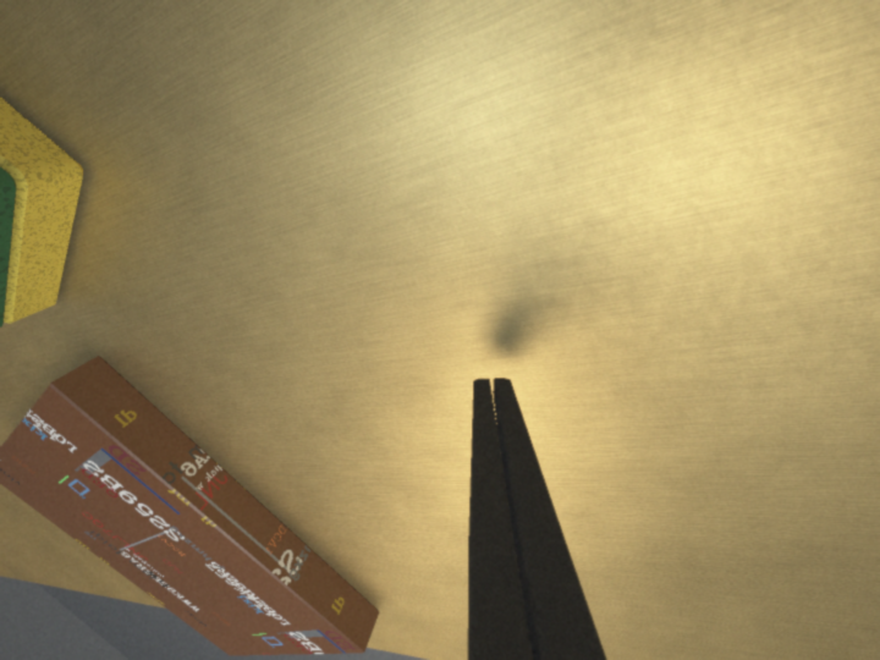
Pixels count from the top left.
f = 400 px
The box seen at x=176, y=521 lies ahead of the gripper tips, along the gripper axis, by 2 cm.
The spot at pixel x=186, y=9 lies ahead of the gripper tips, along the gripper axis, by 3 cm.
The spot at pixel x=220, y=225 lies ahead of the gripper tips, along the gripper axis, by 3 cm.
To line up with the box seen at x=176, y=521, the gripper must shift left.
Measured left/right from the fingertips, the spot at pixel x=186, y=9 sits 7 cm left.
To line the gripper up with the spot at pixel x=262, y=45, it needs to move 6 cm left.
To be in line with the spot at pixel x=220, y=225, the fingertips should slide 8 cm left.
